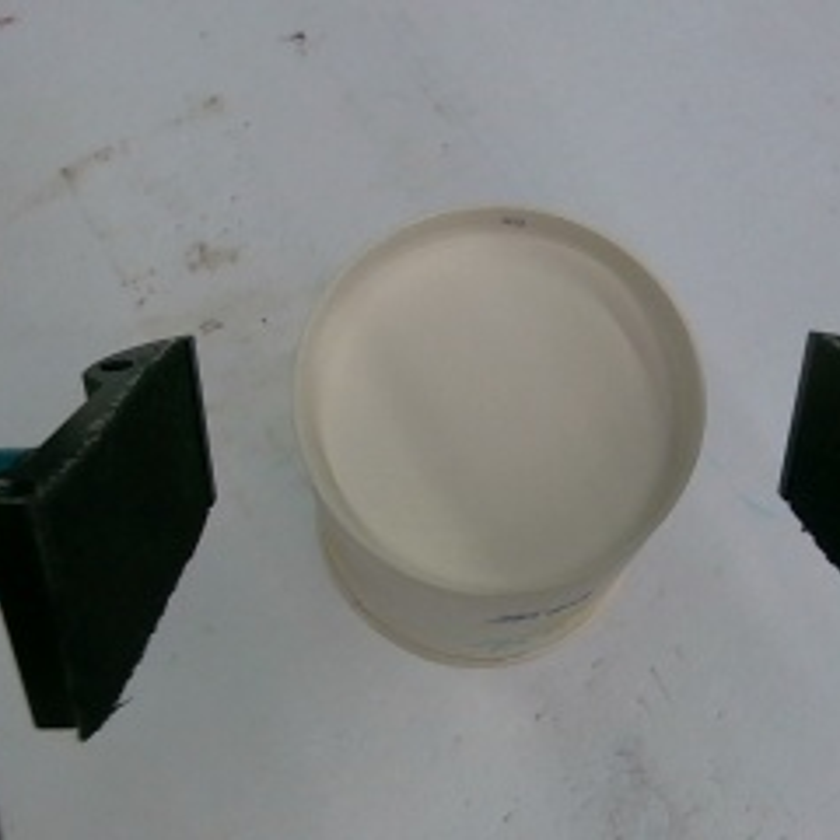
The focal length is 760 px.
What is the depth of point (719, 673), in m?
0.263
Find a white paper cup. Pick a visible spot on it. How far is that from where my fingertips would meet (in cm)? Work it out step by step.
Where the fingertips would meet: pixel (496, 463), depth ~ 11.2 cm
White paper cup: pixel (512, 372), depth ~ 10.2 cm
Ahead = object depth - fingertip depth = 10.2 - 11.2 = -1.0 cm
Right of the fingertips ~ 0.1 cm
Down from the fingertips ~ -1.3 cm
Straight-line distance = sqrt(ahead**2 + right**2 + down**2) = sqrt((-1.0)**2 + 0.1**2 + (-1.3)**2) = 1.6 cm
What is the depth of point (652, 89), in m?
0.334
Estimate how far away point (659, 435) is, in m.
0.098
